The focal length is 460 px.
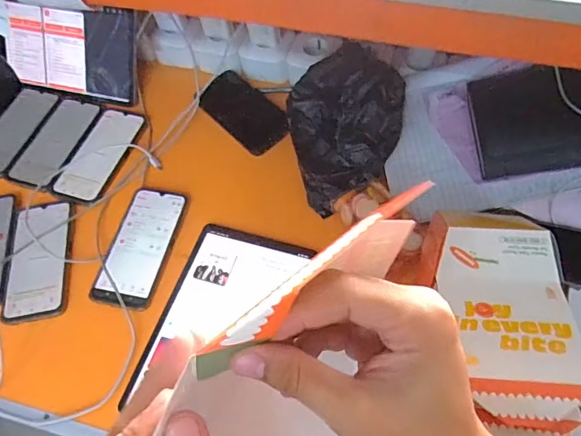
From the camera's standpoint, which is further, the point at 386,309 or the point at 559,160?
the point at 559,160

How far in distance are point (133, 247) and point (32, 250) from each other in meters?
0.136

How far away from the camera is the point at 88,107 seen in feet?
2.459

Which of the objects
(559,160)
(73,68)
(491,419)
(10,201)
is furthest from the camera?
(73,68)

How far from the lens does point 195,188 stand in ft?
2.181

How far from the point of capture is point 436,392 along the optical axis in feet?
0.618

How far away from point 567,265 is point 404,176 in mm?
228

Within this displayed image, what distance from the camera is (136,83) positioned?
75.7 centimetres

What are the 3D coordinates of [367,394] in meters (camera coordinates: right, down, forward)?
(0.032, 0.073, 0.188)

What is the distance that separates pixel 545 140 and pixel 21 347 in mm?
703

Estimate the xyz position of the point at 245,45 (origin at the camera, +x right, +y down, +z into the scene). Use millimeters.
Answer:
(-70, -272, 731)

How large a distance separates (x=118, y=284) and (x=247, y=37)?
41.7 cm

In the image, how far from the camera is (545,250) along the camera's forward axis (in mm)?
397

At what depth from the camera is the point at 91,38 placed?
0.737m

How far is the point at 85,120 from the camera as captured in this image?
73.9cm

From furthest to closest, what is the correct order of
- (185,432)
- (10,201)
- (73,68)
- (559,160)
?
1. (73,68)
2. (10,201)
3. (559,160)
4. (185,432)

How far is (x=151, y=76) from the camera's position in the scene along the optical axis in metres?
0.754

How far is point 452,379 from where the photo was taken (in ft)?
0.625

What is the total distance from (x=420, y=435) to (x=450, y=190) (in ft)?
1.516

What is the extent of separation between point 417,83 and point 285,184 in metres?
0.232

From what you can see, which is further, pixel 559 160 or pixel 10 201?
pixel 10 201

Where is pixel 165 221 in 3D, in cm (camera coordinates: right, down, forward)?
(-17.0, 0.5, 64.1)

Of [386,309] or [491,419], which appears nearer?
[386,309]
